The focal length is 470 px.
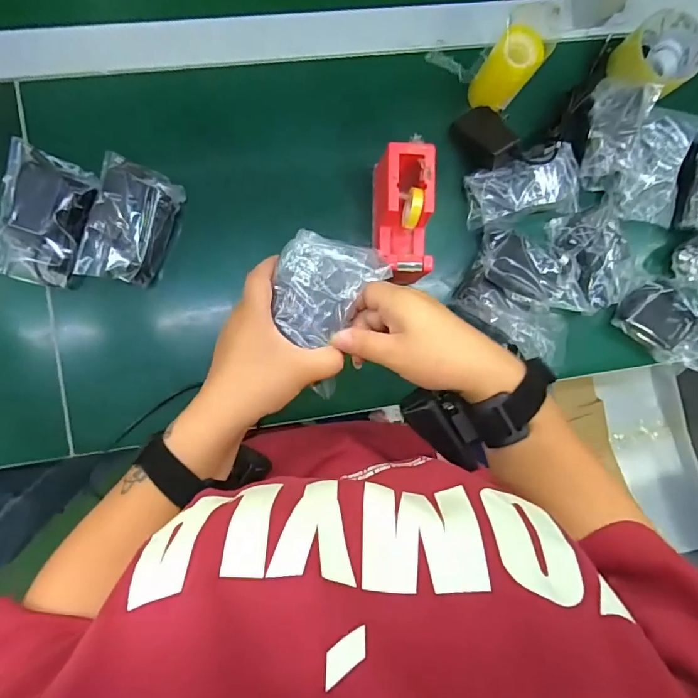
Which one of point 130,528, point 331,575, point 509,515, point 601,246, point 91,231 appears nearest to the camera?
point 331,575

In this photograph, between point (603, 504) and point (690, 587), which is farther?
point (603, 504)

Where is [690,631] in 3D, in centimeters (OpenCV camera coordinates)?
(16.7, 13.9, 23.1)

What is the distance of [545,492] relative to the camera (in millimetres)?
312

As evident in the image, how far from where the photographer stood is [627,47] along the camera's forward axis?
0.540 metres

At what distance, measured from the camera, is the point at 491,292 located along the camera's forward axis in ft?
1.696

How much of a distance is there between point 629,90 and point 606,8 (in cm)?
10.5

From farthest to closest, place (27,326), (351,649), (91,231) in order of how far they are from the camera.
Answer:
(27,326)
(91,231)
(351,649)

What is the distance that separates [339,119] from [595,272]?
0.359 meters

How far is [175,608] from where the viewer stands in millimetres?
193

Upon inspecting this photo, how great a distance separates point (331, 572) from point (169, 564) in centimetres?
7.5

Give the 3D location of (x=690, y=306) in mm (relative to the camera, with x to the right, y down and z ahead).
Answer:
(396, -49, 546)

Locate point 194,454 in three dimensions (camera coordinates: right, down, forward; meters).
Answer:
(-0.100, 0.068, 0.303)

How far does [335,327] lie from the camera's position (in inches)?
13.37

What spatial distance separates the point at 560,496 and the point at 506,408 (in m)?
0.069

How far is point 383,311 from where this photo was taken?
1.089 feet

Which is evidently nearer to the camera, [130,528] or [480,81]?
[130,528]

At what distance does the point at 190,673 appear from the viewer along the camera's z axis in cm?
16.9

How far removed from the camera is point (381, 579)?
20.5 centimetres

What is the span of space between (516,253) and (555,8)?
312mm

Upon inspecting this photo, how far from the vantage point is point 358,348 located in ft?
1.091

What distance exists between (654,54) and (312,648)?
2.301ft

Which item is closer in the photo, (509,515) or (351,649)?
(351,649)
